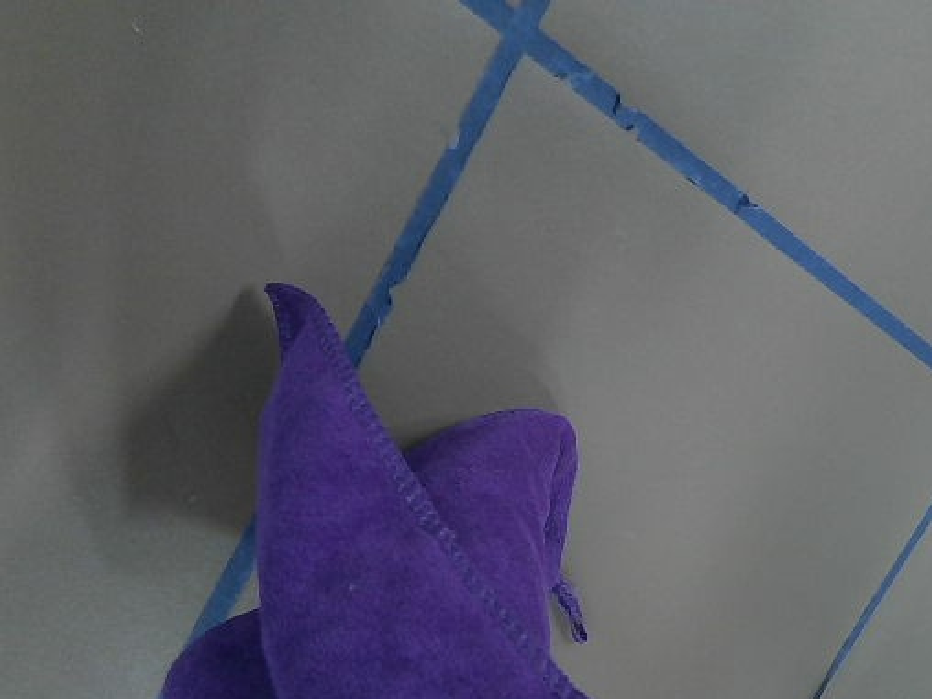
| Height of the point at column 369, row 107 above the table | 0.0 in. |
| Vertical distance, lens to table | 12.1 in. |
